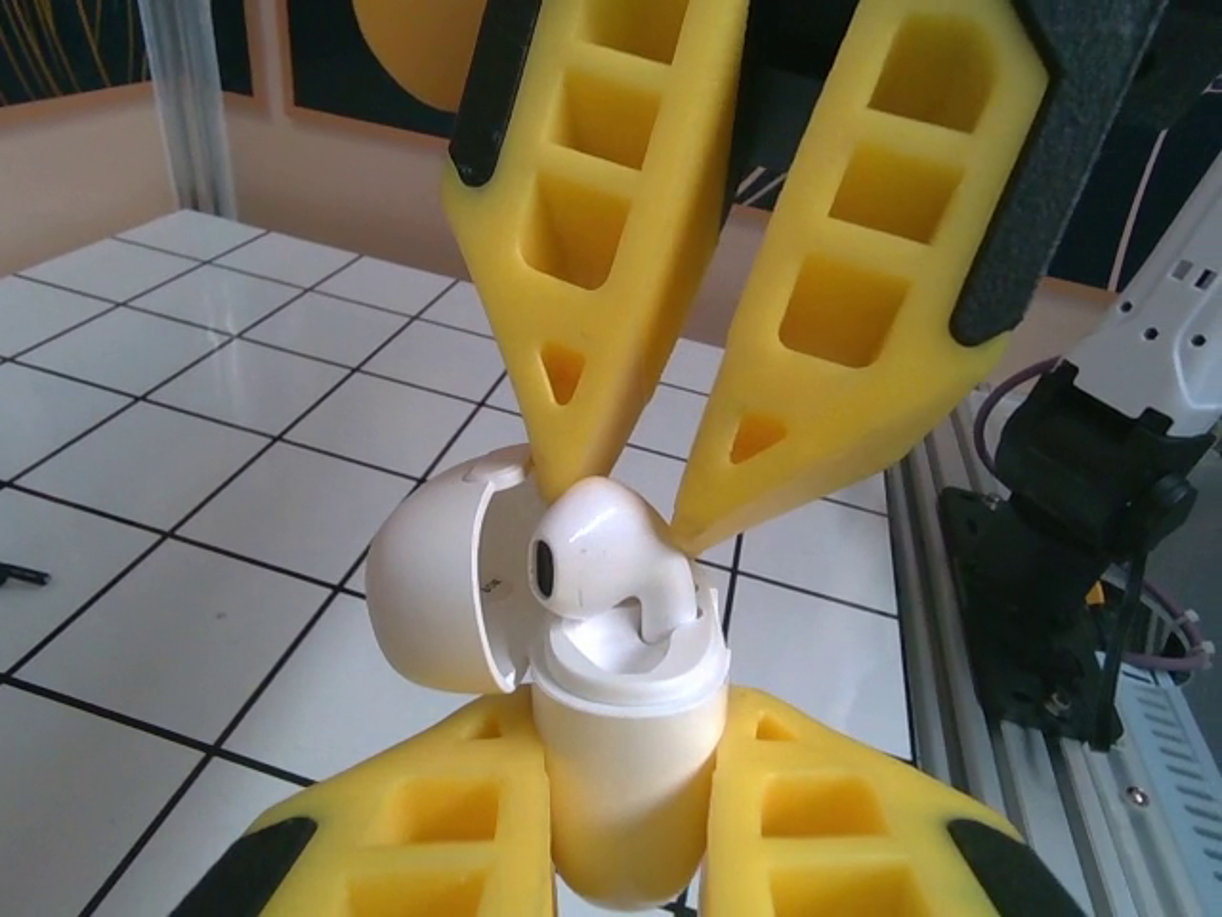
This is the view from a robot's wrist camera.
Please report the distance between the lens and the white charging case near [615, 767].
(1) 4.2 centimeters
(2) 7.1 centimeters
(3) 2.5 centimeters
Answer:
(2) 7.1 centimeters
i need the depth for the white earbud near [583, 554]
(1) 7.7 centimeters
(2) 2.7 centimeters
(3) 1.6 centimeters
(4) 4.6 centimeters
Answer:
(1) 7.7 centimeters
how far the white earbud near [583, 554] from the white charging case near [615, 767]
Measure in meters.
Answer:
0.020 meters
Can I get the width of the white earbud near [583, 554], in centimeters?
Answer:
1.8 centimeters
